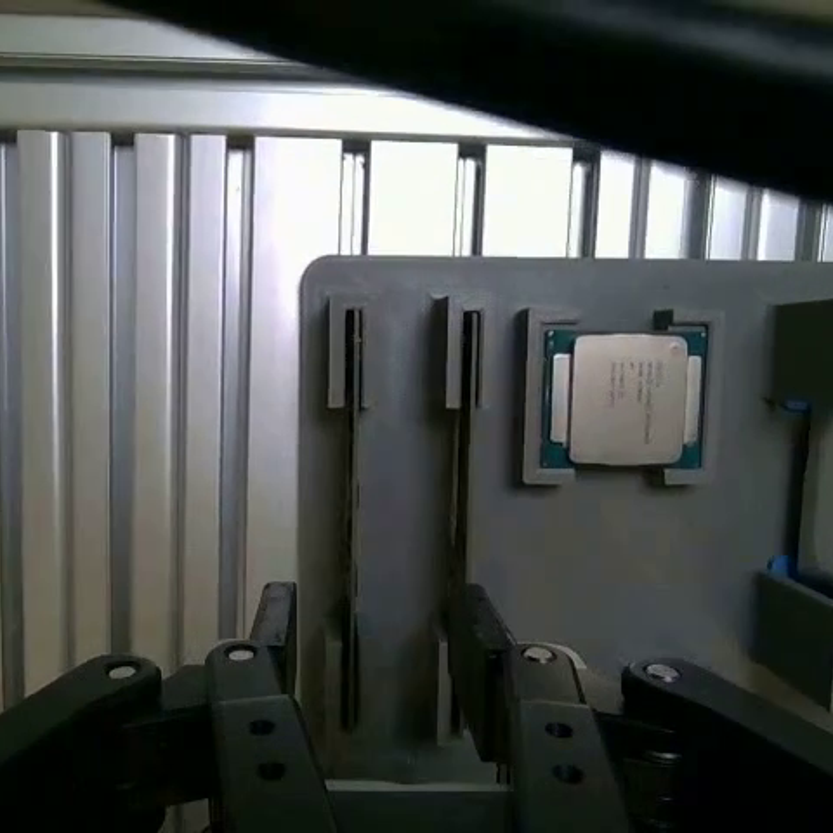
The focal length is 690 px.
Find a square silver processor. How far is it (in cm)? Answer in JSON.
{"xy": [629, 391], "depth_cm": 21.9}
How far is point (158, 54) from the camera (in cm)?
23.0
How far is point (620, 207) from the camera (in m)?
0.238
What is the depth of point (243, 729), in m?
0.086
